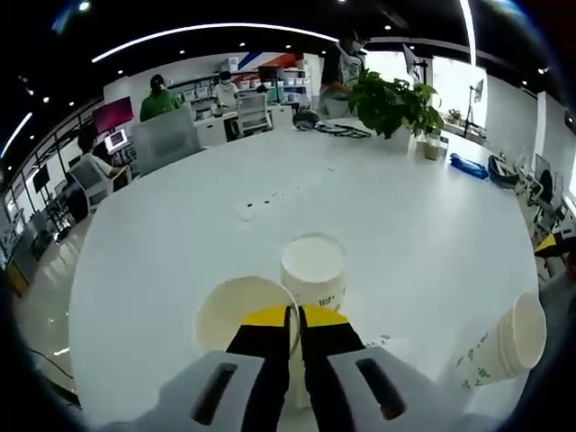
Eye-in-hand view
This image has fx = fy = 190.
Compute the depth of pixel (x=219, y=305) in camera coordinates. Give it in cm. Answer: ~12.2 cm
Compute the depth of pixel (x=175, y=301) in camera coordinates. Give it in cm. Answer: ~19.5 cm
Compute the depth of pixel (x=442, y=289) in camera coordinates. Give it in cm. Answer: ~17.6 cm
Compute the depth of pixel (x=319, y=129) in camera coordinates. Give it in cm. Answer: ~87.6 cm
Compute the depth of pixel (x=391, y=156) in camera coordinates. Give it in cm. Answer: ~55.1 cm
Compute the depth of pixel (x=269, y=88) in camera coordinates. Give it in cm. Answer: ~356.0 cm
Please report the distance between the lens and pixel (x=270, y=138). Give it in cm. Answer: ~81.3 cm
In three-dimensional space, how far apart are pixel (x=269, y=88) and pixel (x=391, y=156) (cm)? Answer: ~408.5 cm
